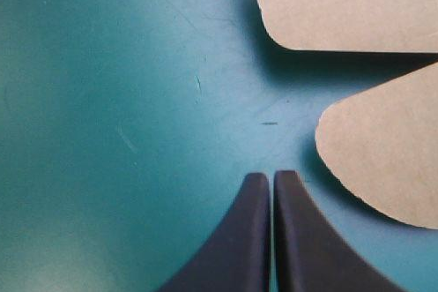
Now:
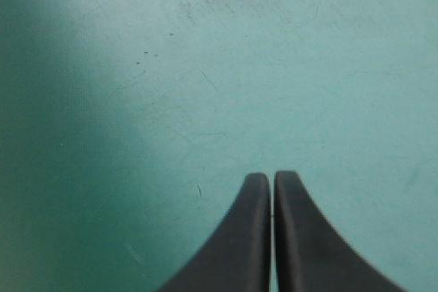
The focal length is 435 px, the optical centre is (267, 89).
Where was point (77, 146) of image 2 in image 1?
[64, 8]
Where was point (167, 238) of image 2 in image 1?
[162, 130]
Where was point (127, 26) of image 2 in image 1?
out of view
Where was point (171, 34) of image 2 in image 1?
out of view
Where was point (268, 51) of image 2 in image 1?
out of view
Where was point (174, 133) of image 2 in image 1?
[174, 11]
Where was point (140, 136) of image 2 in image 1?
[136, 8]
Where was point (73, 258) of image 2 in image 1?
[63, 135]
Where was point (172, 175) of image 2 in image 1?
[170, 62]
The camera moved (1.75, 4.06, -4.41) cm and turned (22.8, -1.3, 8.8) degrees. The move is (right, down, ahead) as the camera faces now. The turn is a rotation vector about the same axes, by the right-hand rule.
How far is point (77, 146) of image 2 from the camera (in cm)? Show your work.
Match in image 1: (64, 8)
Lens distortion: small
Corrected for the turn = (64, 8) rotated by (-22.8, 1.3, -8.8) degrees = (75, 215)
Shift in y = 215 - 146 = 69 px
Pixels from centre = 215 - 89 = 126 px
Depth = (focal length * move down - pixels from centre * move ahead) / shift = (435 * 4.06 - 126 * (-4.41)) / 69 = (1766.1 - (-555.66)) / 69 = 2321.76 / 69 = 33.6 cm
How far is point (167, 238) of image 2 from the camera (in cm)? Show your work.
Match in image 1: (162, 130)
Lens distortion: small
Corrected for the turn = (162, 130) rotated by (-22.8, 1.3, -8.8) degrees = (182, 339)
Shift in y = 339 - 238 = 101 px
Pixels from centre = 339 - 89 = 250 px
Depth = (focal length * move down - pixels from centre * move ahead) / shift = (435 * 4.06 - 250 * (-4.41)) / 101 = (1766.1 - (-1102.5)) / 101 = 2868.6 / 101 = 28.4 cm
